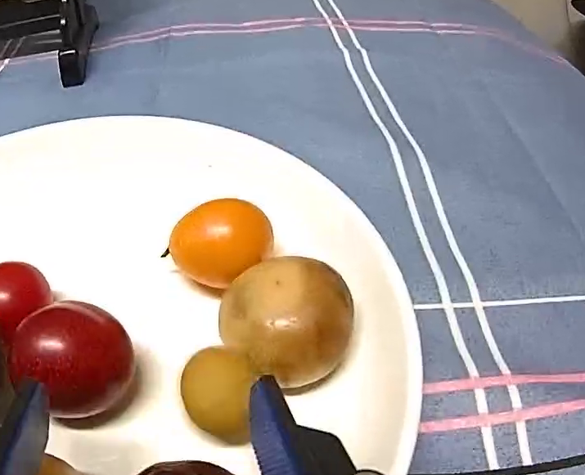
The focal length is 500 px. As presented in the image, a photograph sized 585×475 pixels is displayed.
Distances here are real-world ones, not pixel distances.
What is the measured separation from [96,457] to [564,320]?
0.188 metres

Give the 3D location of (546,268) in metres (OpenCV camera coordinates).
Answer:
(0.118, 0.012, 0.210)

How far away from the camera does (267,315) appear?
15.4 cm

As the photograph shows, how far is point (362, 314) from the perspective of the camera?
0.556 feet

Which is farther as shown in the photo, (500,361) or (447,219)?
(447,219)

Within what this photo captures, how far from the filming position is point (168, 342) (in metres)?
0.177

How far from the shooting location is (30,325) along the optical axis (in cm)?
13.5

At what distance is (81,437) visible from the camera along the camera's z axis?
0.146 metres

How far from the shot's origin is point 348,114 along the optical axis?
0.294 metres

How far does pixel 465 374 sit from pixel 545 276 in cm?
6.8

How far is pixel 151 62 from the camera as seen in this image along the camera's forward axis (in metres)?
0.358

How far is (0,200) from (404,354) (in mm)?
200

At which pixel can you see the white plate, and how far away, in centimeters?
[364,253], 18.1 centimeters

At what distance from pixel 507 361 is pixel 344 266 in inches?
2.93

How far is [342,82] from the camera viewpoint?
321 millimetres

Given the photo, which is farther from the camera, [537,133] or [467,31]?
[467,31]

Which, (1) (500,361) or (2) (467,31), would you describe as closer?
(1) (500,361)

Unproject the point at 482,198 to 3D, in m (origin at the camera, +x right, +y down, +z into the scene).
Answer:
(0.097, -0.020, 0.242)
